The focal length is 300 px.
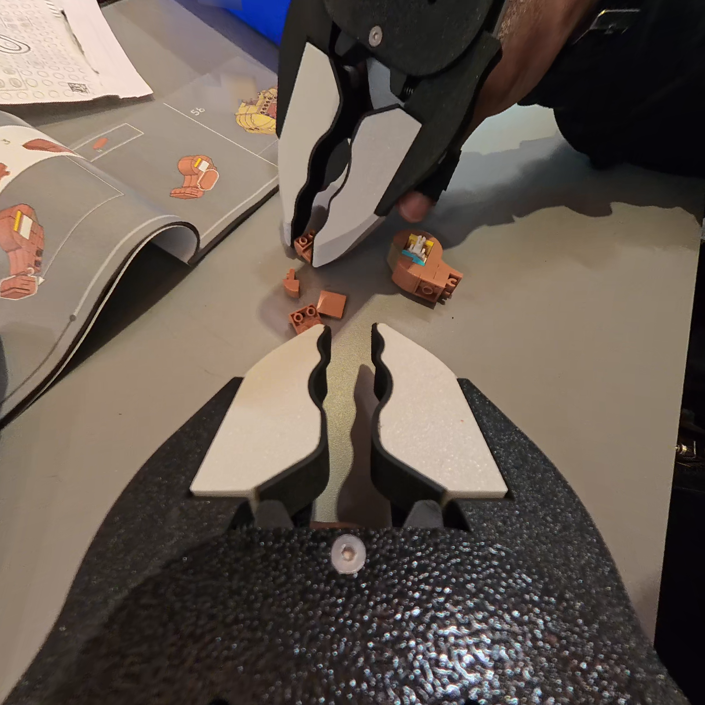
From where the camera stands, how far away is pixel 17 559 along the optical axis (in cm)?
11.9

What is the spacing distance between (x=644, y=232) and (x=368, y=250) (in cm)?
23.2

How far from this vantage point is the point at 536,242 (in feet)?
0.73

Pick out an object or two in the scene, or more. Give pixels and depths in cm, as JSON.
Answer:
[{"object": "grey table", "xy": [534, 343], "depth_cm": 18.9}]

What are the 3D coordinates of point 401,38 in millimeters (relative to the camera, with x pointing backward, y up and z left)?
(-114, 121, -19)

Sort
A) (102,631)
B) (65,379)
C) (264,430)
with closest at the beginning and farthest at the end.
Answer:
(102,631) < (264,430) < (65,379)

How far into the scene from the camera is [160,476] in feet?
0.21

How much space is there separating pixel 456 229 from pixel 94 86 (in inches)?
11.75

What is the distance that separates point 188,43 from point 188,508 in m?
0.40

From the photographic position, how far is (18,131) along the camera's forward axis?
160 mm

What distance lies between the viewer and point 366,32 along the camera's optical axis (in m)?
0.12

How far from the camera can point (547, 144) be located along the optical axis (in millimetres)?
273

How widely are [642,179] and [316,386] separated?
365mm

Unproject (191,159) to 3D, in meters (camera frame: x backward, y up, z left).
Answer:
(-0.211, 0.138, 0.115)

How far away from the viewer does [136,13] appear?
11.04 inches

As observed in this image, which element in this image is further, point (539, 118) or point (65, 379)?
point (539, 118)

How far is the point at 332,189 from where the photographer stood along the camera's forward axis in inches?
8.65
